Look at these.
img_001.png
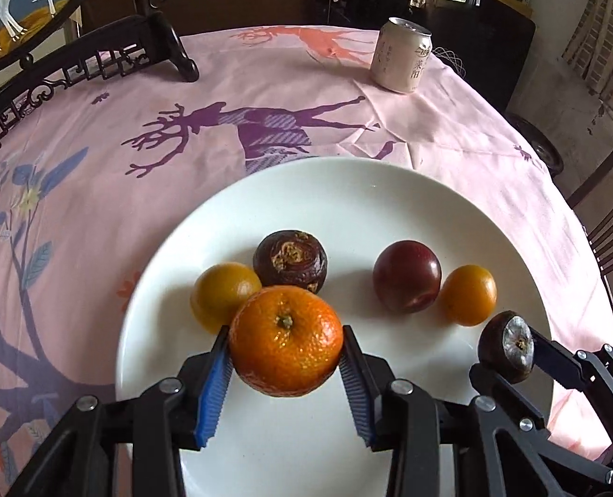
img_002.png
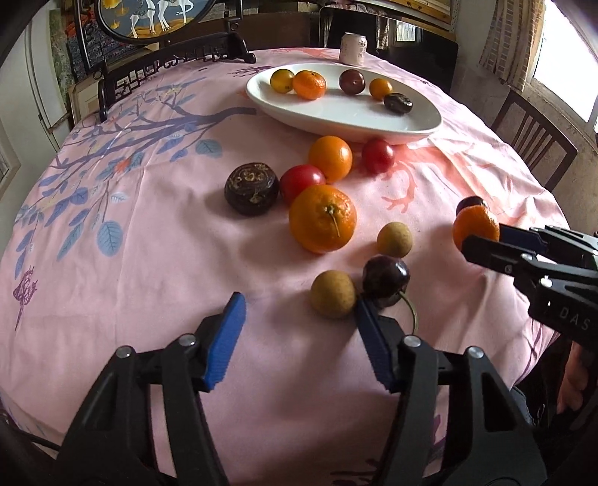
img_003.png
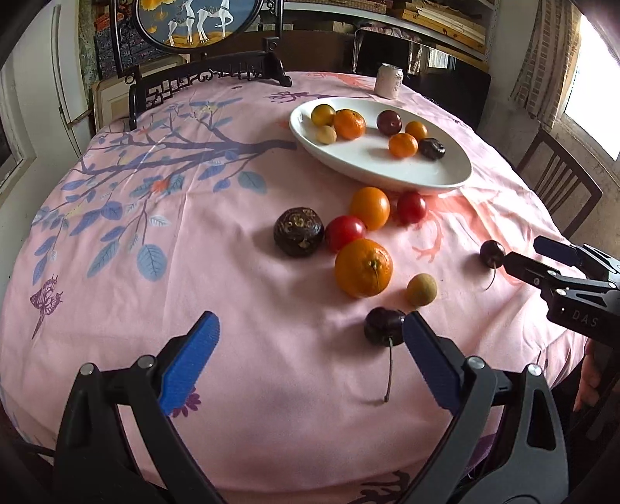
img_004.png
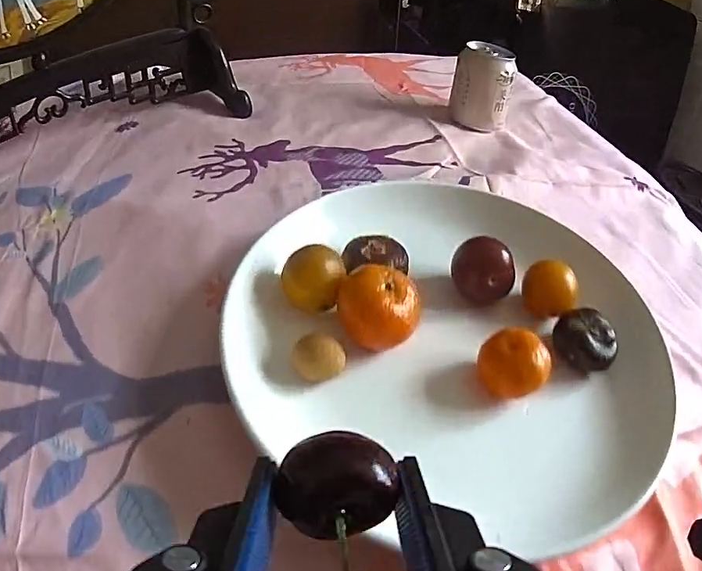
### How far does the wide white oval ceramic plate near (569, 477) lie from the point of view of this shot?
21.0 cm

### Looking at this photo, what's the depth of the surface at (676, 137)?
129.2 cm

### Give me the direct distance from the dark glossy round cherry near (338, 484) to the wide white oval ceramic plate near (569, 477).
16.5 cm

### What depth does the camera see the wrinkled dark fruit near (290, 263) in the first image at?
14.7 cm

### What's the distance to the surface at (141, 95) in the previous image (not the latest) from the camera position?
34.6 cm

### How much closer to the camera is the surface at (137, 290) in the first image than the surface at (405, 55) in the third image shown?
170.2 cm

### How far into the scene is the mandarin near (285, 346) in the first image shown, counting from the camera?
9.3 cm

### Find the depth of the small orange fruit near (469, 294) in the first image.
14.3 cm

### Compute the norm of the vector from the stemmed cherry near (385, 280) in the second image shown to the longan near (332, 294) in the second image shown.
2.7 cm

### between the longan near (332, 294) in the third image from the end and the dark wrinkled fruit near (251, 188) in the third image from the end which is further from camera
The dark wrinkled fruit

